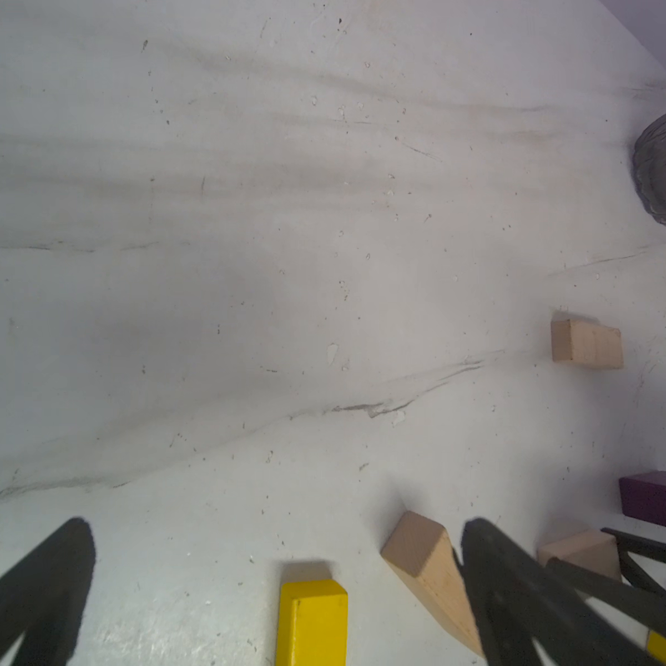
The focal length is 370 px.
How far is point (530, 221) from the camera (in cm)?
27.9
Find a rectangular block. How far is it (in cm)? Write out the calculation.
Position in the image: (588, 343)
Edge pixels: (587, 322), (587, 366)
Size in the image = 366 - 322 = 44 px
Actual size ≈ 3.0 cm
Depth = focal length * actual size / size in the image = 370 * 3.0 / 44 = 25.2 cm
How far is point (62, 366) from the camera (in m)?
0.156
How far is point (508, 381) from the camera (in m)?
0.249
